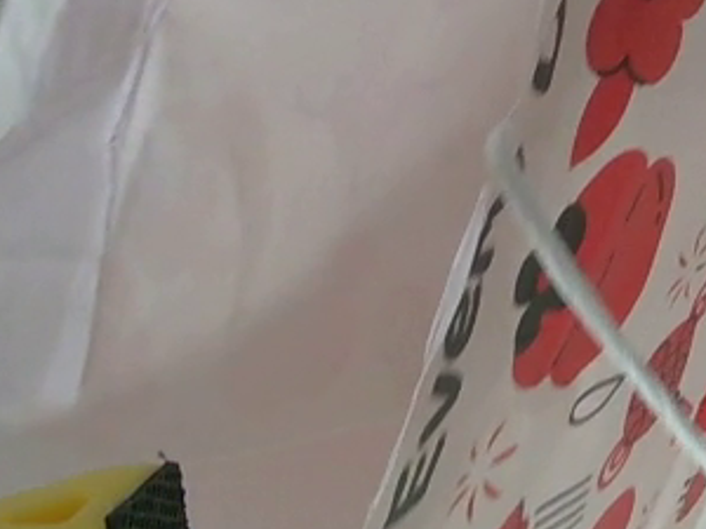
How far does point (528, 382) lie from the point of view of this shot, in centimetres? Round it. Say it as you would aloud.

eighteen centimetres

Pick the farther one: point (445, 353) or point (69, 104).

point (69, 104)

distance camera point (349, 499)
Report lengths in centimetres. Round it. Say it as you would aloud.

thirty-two centimetres

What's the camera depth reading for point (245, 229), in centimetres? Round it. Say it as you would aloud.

twenty-nine centimetres

